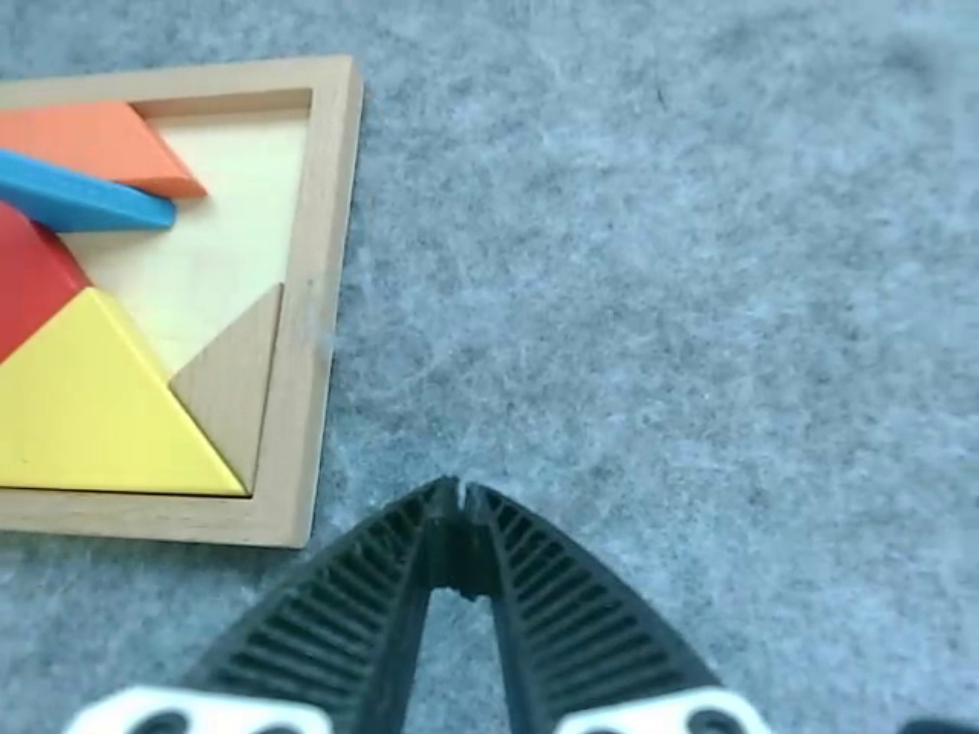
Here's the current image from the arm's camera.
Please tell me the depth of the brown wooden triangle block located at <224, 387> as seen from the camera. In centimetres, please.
15.4 cm
